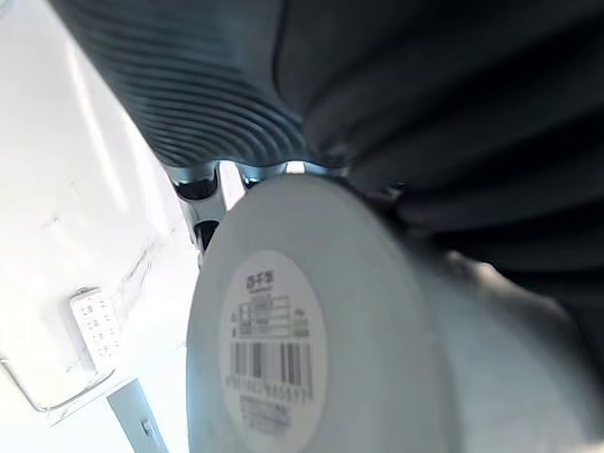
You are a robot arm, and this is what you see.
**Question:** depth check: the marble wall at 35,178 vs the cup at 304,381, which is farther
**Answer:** The marble wall

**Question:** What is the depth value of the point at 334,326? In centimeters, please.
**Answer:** Approximately 7.1 centimeters

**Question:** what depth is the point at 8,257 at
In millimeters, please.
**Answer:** Approximately 566 millimeters

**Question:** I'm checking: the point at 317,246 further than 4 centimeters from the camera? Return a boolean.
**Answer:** True

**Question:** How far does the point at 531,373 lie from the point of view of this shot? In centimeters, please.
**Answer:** Approximately 6.4 centimeters

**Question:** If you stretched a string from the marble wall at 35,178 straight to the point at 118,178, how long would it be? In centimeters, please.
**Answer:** Approximately 12.4 centimeters

